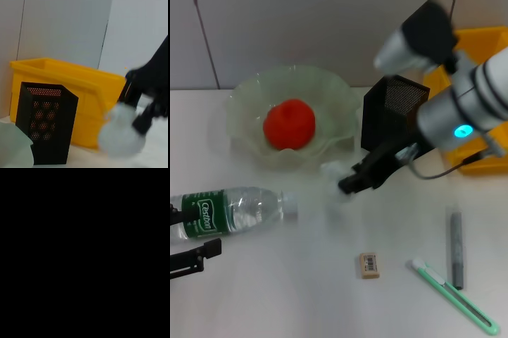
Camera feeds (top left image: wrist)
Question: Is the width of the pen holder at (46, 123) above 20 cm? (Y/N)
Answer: N.

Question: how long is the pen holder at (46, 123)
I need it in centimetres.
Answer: It measures roughly 13.2 cm.

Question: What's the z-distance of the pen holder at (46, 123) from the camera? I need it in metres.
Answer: Roughly 0.467 m.

